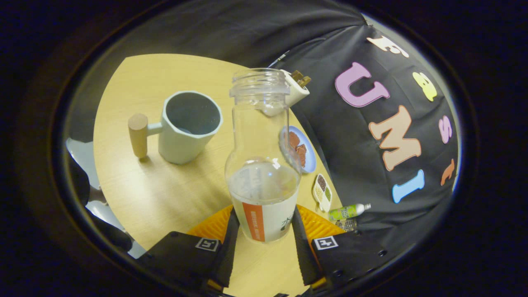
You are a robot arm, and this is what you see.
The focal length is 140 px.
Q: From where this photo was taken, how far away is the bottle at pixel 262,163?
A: 8.5 cm
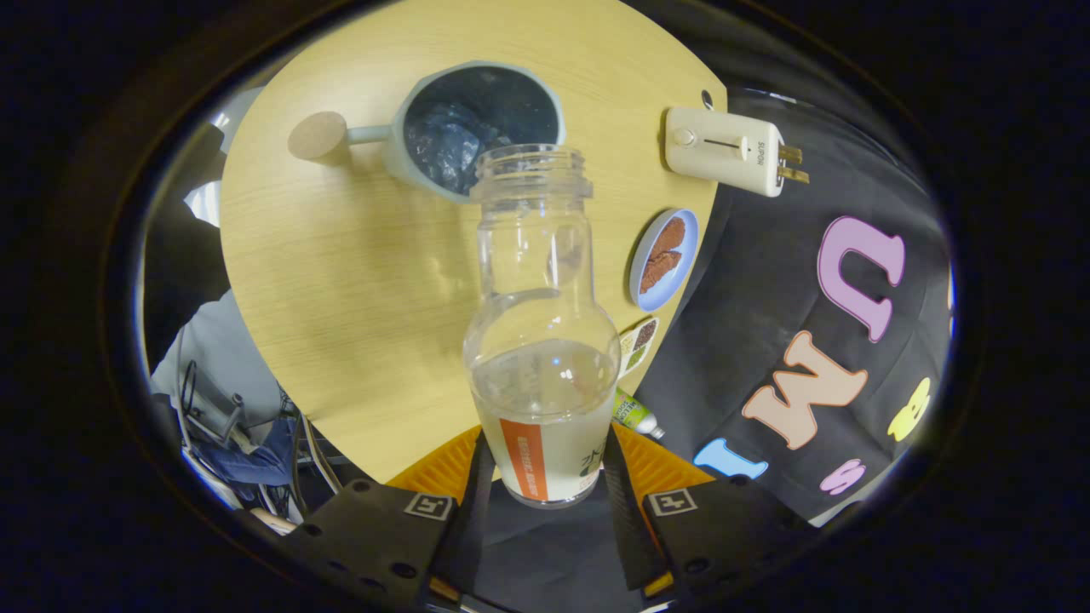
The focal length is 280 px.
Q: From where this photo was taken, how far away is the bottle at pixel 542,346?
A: 8.7 cm
